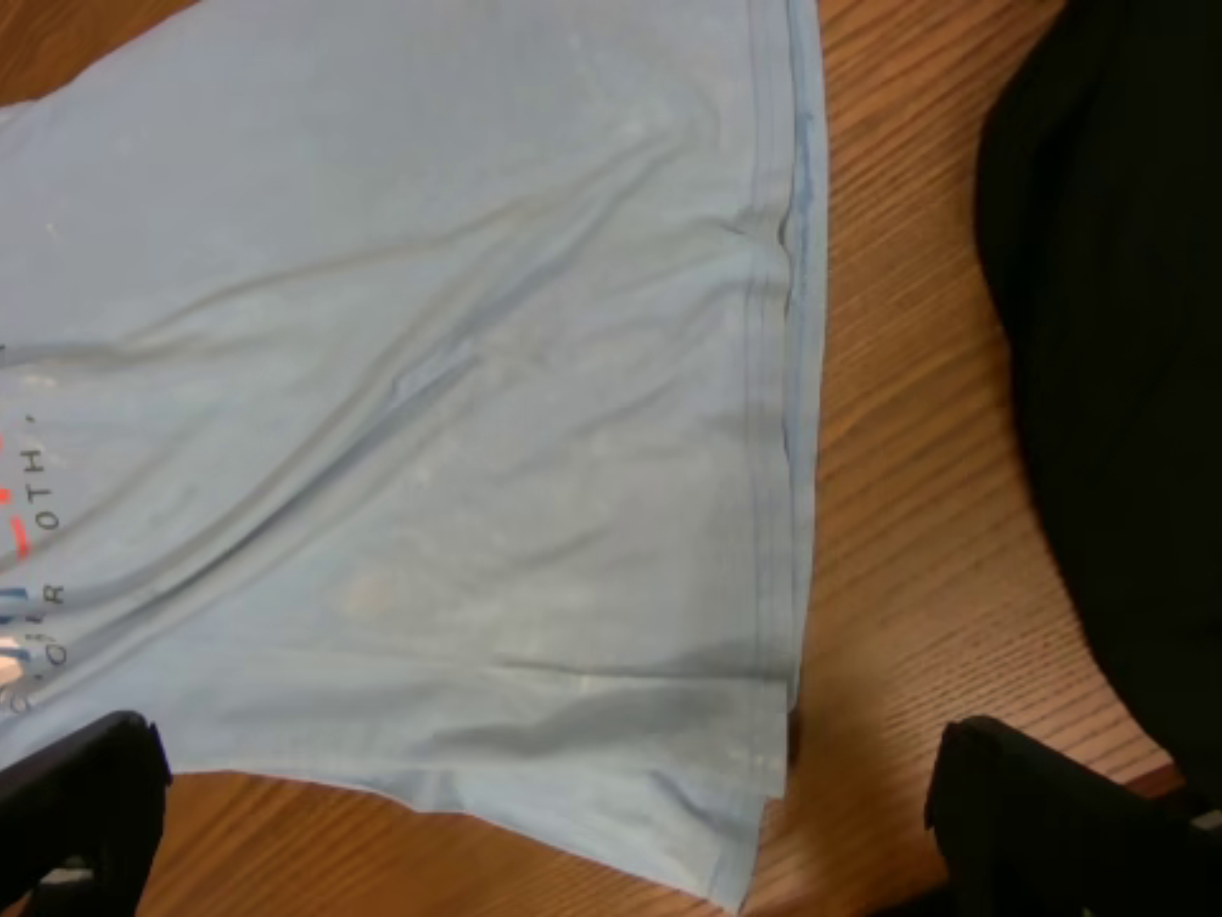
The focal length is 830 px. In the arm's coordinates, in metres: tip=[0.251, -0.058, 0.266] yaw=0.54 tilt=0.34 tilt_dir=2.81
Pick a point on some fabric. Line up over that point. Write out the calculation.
Fabric: at (281, 347)
Spot straight below the gripper: (690, 430)
Error right in the picture ≈ -0.198 m
Error up in the picture ≈ 0.032 m
Picture right, in the arm's axes = (cos(yaw), sin(yaw)) = (cos(0.54), sin(0.54)) = (0.858, 0.514)
Picture up, in the arm's axes = (-sin(yaw), cos(yaw)) = (-0.514, 0.858)
Move = error right × picture right + error up × picture up = -0.198 × (0.858, 0.514) + 0.032 × (-0.514, 0.858) = (-0.186, -0.074) m
Goal = tip + move = (0.251, -0.058) + (-0.186, -0.074) = (0.065, -0.132) m
Length of the move = √((-0.186)² + (-0.074)²) = 0.200 m
Lined up before the move (within 0.02 m)? 0.200 ≥ 0.02, so no
